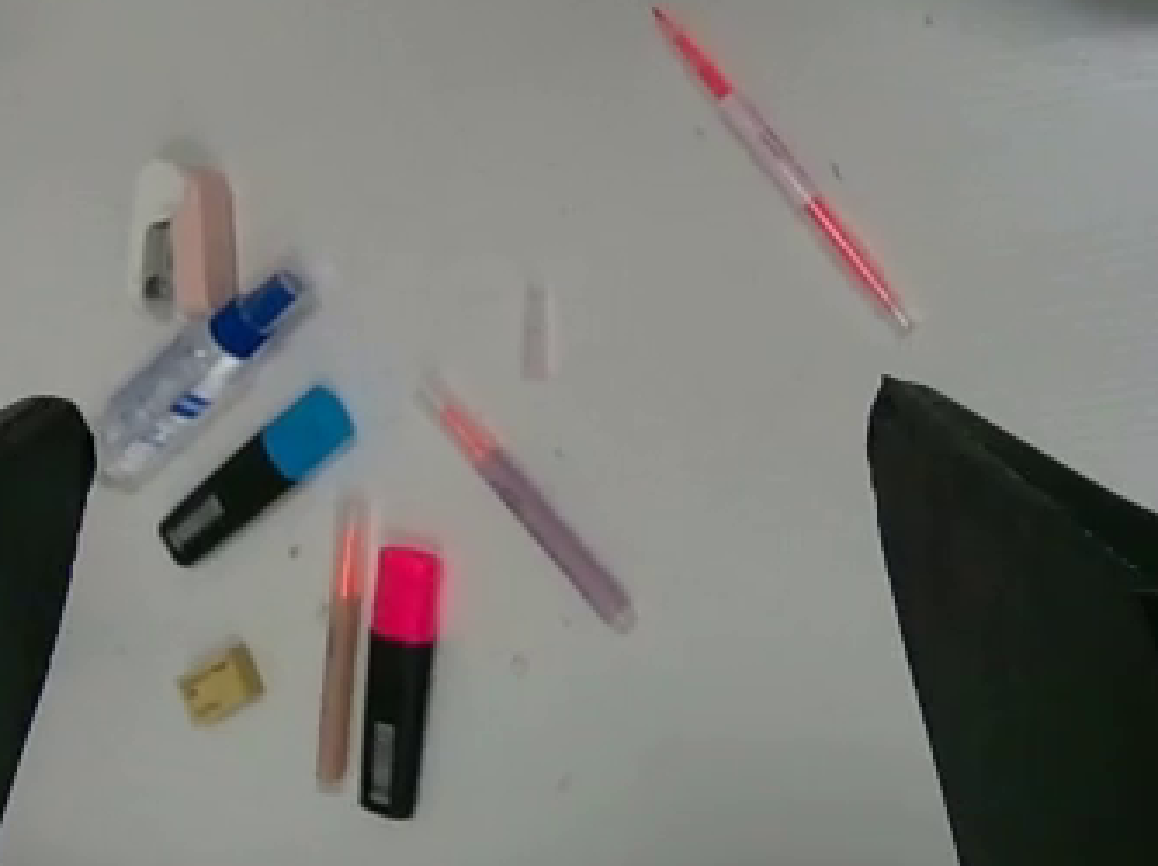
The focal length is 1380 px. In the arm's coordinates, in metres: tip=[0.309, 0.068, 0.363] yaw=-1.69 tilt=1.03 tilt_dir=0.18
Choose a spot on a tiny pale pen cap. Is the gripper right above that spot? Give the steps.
Tiny pale pen cap: pixel (535, 327)
Spot straight below the gripper: (969, 378)
Error right in the picture ≈ -0.158 m
Error up in the picture ≈ 0.020 m
Picture right, in the arm's axes = (cos(yaw), sin(yaw)) = (cos(-1.69), sin(-1.69)) = (-0.119, -0.993)
Picture up, in the arm's axes = (-sin(yaw), cos(yaw)) = (0.993, -0.119)
Move = error right × picture right + error up × picture up = -0.158 × (-0.119, -0.993) + 0.020 × (0.993, -0.119) = (0.039, 0.155) m
Goal = tip + move = (0.309, 0.068) + (0.039, 0.155) = (0.348, 0.223) m
Length of the move = √(0.039² + 0.155²) = 0.160 m
Lined up (within 0.02 m)? 0.160 ≥ 0.02, so no
